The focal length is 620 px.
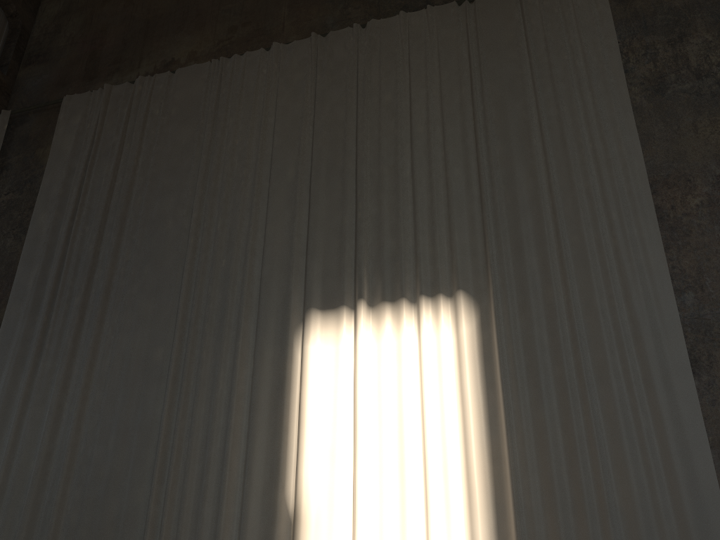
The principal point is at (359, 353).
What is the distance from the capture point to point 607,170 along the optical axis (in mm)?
6312

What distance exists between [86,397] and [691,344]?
6.27 m

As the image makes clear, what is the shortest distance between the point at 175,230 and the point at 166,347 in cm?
160

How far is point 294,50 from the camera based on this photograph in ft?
27.5

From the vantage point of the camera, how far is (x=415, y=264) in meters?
6.54

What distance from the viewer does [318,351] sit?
640 centimetres

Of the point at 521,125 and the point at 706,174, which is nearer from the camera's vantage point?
the point at 706,174

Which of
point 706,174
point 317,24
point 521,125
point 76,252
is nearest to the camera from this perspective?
point 706,174

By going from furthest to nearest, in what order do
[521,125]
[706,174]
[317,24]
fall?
1. [317,24]
2. [521,125]
3. [706,174]

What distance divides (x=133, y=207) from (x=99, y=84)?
2944 mm

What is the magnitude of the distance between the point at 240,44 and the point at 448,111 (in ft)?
12.2

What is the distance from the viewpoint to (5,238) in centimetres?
872

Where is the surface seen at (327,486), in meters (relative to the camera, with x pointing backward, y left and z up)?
(-5.80, 0.31, -1.25)

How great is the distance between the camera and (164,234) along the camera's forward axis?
767 cm

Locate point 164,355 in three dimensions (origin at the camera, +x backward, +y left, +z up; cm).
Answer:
(-693, 219, -2)

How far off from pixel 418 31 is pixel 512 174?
105 inches

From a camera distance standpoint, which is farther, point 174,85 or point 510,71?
point 174,85

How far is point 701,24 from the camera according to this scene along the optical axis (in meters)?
6.91

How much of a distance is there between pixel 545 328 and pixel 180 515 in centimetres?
396

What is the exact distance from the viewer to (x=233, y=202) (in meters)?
7.58

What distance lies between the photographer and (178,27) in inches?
377

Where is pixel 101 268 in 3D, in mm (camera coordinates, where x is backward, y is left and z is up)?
(-7779, 3253, 1074)
